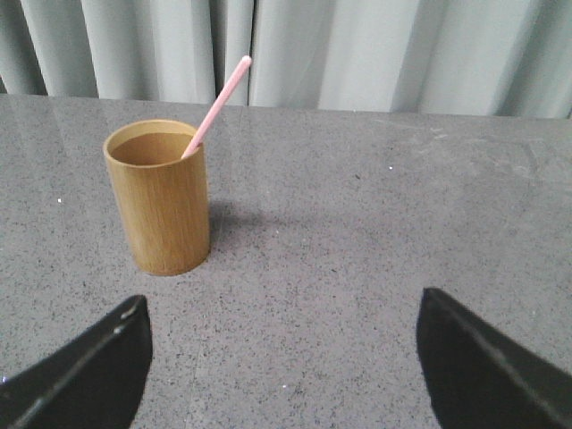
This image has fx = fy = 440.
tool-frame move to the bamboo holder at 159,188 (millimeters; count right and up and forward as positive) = -106, -43, 242
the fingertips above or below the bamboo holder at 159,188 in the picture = below
